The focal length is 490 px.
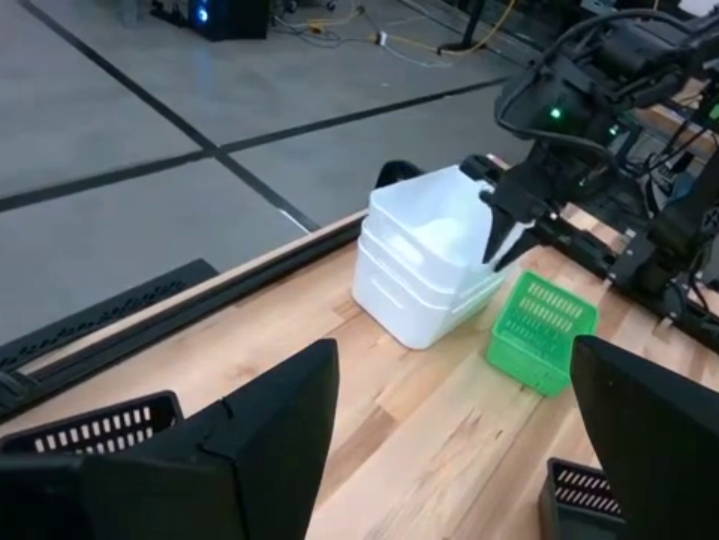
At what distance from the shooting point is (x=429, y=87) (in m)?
3.557

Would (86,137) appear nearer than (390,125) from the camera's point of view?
Yes

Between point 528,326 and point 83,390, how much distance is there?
1.685 feet

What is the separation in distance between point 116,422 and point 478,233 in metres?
0.426

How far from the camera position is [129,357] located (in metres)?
0.478

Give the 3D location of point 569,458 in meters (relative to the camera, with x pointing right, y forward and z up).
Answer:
(0.228, 0.501, -0.204)

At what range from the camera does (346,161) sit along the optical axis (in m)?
2.512

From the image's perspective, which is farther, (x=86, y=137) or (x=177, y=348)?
(x=86, y=137)

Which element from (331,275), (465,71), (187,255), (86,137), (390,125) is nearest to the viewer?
(331,275)

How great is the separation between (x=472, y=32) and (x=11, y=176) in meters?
4.121

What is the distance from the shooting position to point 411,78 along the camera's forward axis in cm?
359.3

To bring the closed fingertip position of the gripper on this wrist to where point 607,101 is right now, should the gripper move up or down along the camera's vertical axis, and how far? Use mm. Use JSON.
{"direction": "up", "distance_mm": 171}

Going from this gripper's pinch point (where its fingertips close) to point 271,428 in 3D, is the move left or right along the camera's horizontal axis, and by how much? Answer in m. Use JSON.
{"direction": "left", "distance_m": 0.034}

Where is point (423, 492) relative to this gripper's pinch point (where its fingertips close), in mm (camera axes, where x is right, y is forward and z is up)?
(38, 333, -185)

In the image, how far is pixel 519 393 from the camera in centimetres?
55.2

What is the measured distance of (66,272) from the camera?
160.0 cm

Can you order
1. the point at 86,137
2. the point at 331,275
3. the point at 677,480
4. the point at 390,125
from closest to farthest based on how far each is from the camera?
the point at 677,480, the point at 331,275, the point at 86,137, the point at 390,125

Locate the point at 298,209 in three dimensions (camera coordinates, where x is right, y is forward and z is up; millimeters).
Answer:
(-251, 2110, 258)

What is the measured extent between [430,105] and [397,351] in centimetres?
306.4

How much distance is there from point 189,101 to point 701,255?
8.147ft

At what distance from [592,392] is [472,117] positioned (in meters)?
3.537

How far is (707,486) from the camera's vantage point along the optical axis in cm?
5.9

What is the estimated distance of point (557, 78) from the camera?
1.337 ft

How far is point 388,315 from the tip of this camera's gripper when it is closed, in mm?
462

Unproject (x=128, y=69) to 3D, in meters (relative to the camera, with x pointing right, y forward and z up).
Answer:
(-1.190, 2.647, 1.037)

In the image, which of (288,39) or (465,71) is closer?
(288,39)

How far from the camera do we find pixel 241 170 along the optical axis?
222.6 centimetres
